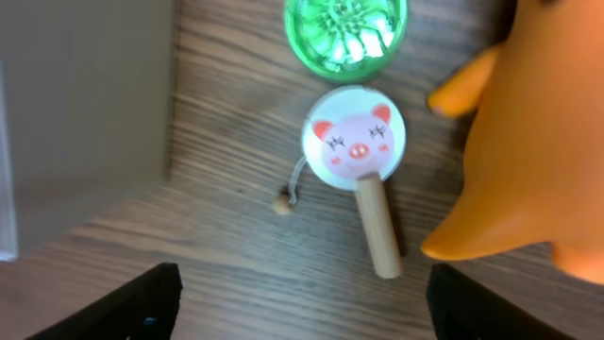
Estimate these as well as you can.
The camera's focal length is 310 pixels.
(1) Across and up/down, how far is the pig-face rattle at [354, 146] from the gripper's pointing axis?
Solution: Right 1.0 in, up 0.8 in.
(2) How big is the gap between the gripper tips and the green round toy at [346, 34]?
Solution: 3.9 in.
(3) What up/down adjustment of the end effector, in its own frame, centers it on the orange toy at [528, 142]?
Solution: Up 1.5 in.
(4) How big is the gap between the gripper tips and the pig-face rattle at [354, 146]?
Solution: 2.8 in.
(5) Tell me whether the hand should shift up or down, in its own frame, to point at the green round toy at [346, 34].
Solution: Up.
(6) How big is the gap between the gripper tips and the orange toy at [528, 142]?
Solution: 3.5 in.
